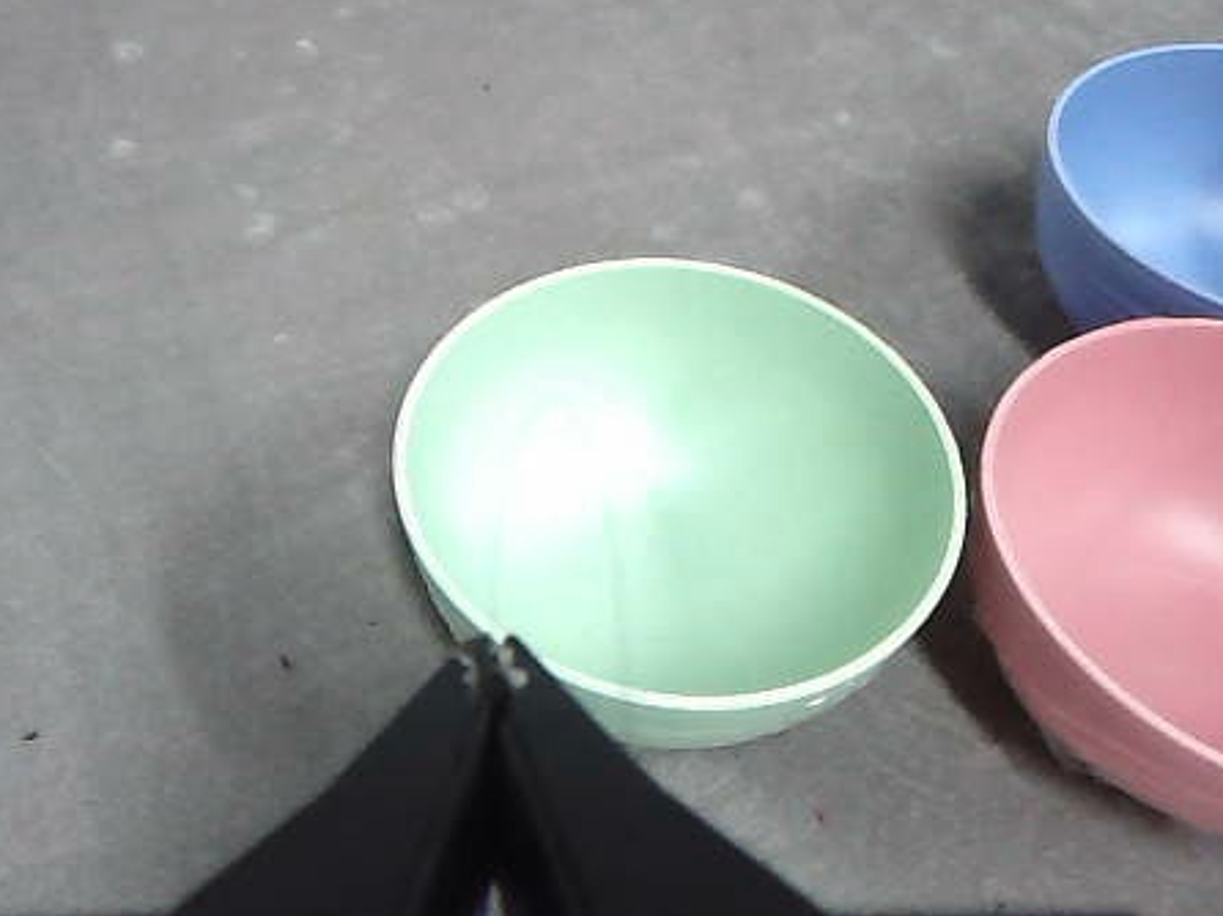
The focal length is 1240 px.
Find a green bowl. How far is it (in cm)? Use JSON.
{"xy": [670, 473], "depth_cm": 40.4}
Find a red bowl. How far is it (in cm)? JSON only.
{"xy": [1164, 522], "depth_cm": 39.8}
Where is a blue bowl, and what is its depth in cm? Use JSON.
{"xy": [1194, 179], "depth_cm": 47.5}
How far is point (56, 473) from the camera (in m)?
0.42
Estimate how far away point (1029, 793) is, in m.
0.35
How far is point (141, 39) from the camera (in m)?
0.59
